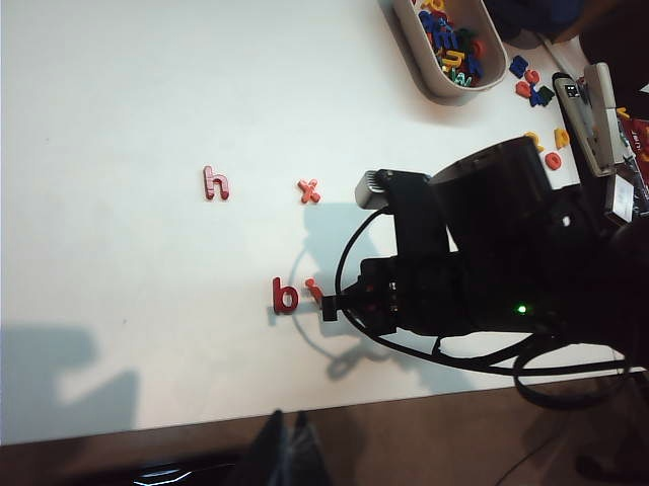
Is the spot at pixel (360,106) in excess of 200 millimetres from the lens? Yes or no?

Yes.

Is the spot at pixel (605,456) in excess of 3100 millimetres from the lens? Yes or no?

No.

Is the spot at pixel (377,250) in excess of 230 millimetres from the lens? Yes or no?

Yes.

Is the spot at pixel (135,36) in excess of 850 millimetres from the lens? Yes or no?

No.

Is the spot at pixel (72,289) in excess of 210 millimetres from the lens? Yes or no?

Yes.

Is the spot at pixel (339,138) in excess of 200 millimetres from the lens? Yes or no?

Yes.

